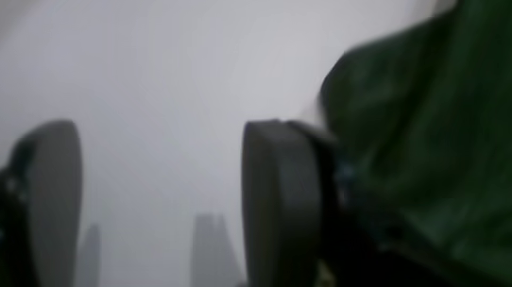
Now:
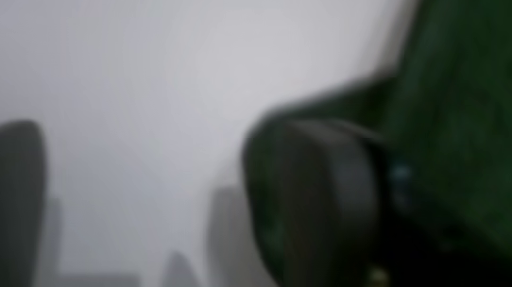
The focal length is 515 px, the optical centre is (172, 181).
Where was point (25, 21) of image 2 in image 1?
[106, 8]
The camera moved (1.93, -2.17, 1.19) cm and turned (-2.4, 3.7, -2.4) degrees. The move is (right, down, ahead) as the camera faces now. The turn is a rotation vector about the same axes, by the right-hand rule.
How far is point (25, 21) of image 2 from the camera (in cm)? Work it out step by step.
Same point in image 1: (106, 8)
Lens distortion: small
With the camera's turn undone = (106, 8) rotated by (2.4, -3.7, 2.4) degrees = (79, -22)
Shift in x = 79 - 25 = 54 px
Pixels from centre = 79 - 172 = -93 px
Depth = (focal length · move right - pixels from centre · move ahead) / shift = (515 · 1.93 - (-93) · 1.19) / 54 = (993.95 - (-110.67)) / 54 = 1104.62 / 54 = 20.5 cm
